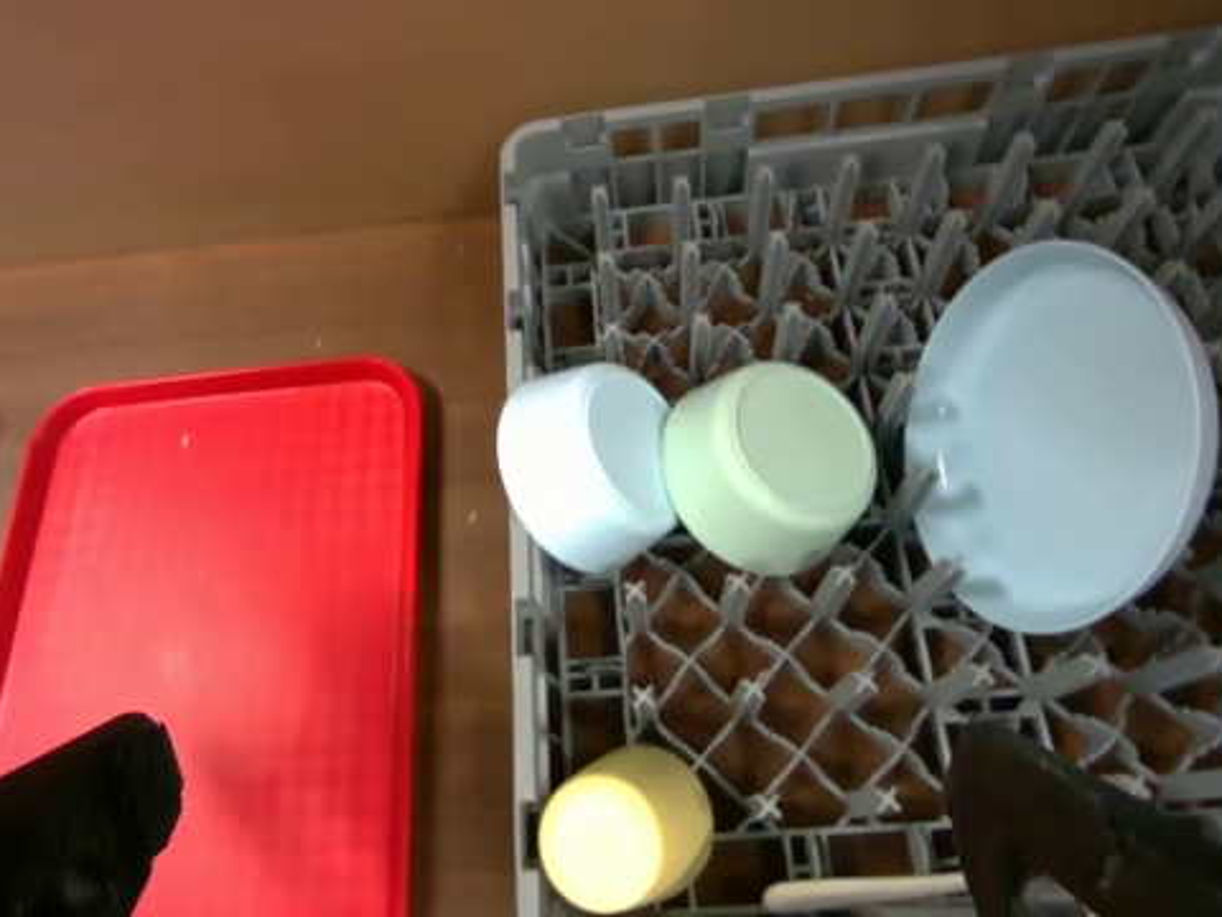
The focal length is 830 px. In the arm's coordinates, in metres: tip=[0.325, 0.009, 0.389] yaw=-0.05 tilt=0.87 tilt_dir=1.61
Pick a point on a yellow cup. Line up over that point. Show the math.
Yellow cup: at (625, 831)
Going straight down, the gripper lands at: (629, 821)
Gap right in the picture: about -0.003 m
Gap up in the picture: about -0.004 m
Picture right, in the arm's axes = (cos(yaw), sin(yaw)) = (cos(-0.05), sin(-0.05)) = (0.999, -0.050)
Picture up, in the arm's axes = (-sin(yaw), cos(yaw)) = (0.050, 0.999)
Move = gap right * picture right + gap up * picture up = -0.003 * (0.999, -0.050) + (-0.004) * (0.050, 0.999) = (-0.003, -0.004) m
Target = tip + move = (0.325, 0.009) + (-0.003, -0.004) = (0.322, 0.005) m
Length of the move = sqrt((-0.003)^2 + (-0.004)^2) = 0.005 m
Already lined up (within 0.02 m)? 0.005 < 0.02, so yes
